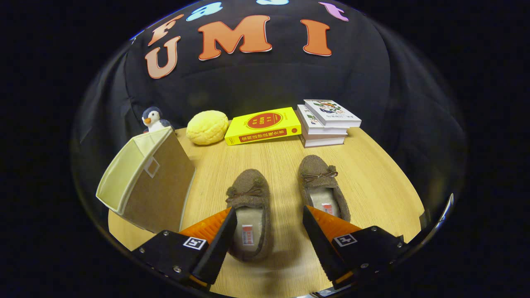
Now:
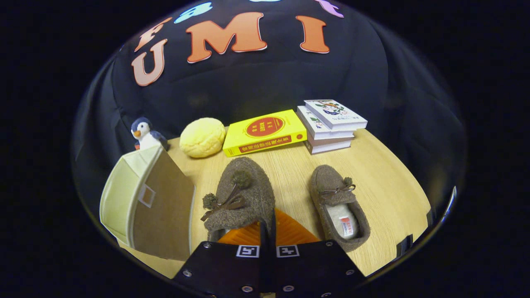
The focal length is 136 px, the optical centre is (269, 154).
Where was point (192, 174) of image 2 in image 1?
[194, 158]
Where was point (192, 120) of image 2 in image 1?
[199, 111]
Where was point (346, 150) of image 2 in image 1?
[339, 146]
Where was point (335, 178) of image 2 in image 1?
[320, 166]
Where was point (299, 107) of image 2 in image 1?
[298, 106]
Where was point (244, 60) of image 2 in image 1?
[251, 60]
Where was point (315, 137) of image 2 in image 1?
[309, 132]
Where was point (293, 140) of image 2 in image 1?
[288, 133]
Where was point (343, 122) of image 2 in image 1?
[336, 119]
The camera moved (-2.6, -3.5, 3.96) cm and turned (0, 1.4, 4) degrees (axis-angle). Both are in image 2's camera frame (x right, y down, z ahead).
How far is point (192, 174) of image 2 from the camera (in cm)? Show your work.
In image 1: (194, 158)
Lens distortion: too large to triangulate
Depth by eye ~ 38.3 cm
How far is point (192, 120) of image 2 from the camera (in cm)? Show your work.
In image 1: (199, 111)
Lens distortion: too large to triangulate
Depth by eye ~ 62.1 cm
